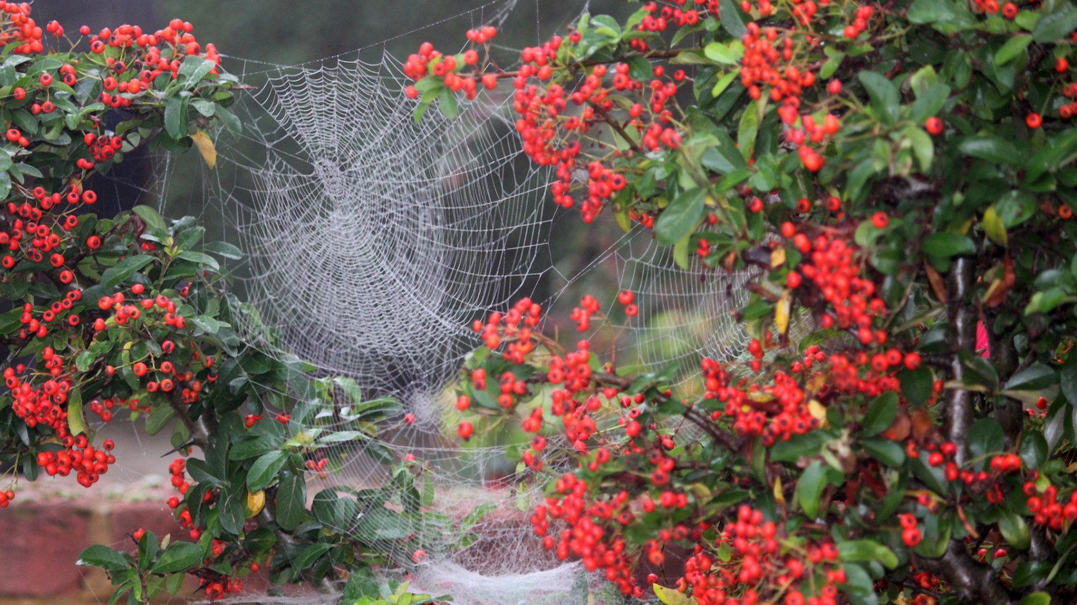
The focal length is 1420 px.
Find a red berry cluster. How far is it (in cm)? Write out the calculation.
Position in the image: (588, 530)
Endpoints: (553, 487), (643, 595)
Span in the image = √((643 − 553)² + (595 − 487)²) = 141 px
Real span ≈ 7.3 cm
Depth = focal length × real span / span in the image = 1420 × 7.3 / 141 = 73.5 cm
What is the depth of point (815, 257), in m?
0.682
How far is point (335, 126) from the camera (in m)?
1.180
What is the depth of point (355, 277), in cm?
120.9
